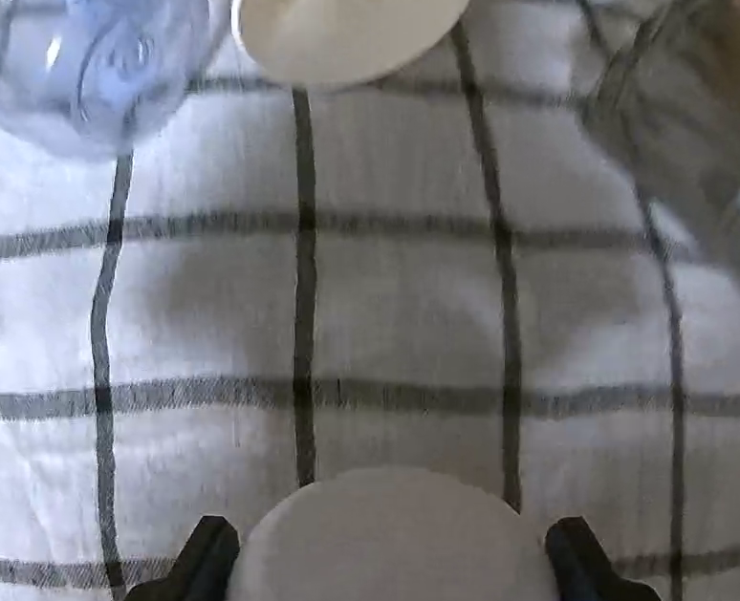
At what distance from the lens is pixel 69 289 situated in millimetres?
168

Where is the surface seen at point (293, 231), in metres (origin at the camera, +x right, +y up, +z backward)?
(-0.023, 0.021, -0.175)

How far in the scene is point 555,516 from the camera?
15.9 centimetres

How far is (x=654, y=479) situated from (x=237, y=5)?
0.186 metres

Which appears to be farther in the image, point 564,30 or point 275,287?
point 564,30

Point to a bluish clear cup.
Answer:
(53, 31)

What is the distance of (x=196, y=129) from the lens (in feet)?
0.599

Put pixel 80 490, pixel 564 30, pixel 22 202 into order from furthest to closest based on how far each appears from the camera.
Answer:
1. pixel 564 30
2. pixel 22 202
3. pixel 80 490

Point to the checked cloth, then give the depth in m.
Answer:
(399,302), 0.172 m

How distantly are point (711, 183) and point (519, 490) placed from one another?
110 mm

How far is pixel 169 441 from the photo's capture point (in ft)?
0.523

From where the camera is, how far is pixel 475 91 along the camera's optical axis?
0.190 meters

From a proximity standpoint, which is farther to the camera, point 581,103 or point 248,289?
point 581,103

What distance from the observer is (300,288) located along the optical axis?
0.171m

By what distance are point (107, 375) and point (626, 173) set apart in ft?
0.593

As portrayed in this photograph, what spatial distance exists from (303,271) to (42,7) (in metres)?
0.160

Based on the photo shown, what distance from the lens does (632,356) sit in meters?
0.171

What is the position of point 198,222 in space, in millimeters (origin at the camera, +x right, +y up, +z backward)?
(-53, 25, -175)

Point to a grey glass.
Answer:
(732, 139)

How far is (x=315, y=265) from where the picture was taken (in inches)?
6.81
